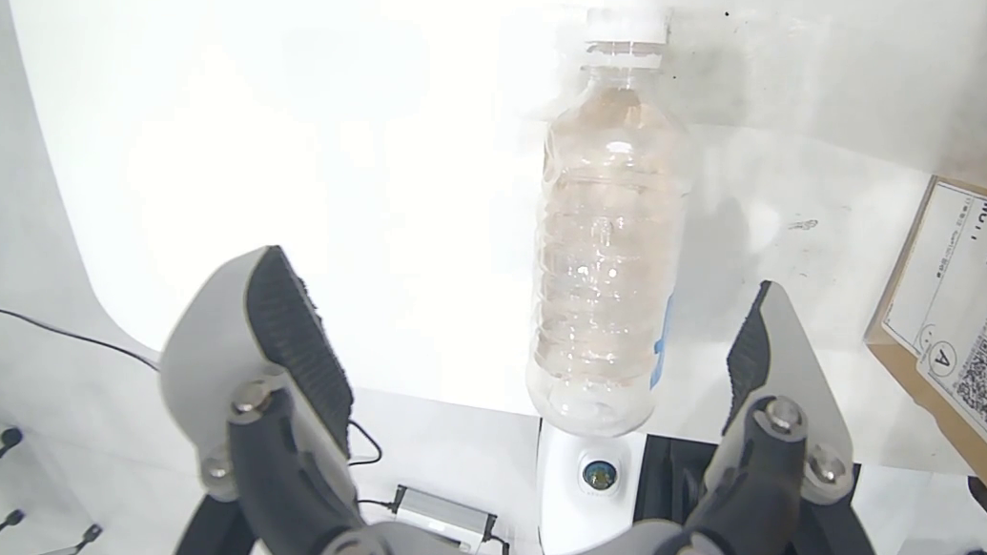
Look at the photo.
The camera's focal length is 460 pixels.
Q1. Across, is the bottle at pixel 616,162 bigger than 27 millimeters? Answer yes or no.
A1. Yes

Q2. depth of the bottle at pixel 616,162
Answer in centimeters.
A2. 17.1 centimeters

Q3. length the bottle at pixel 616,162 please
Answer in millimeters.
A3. 173 millimeters

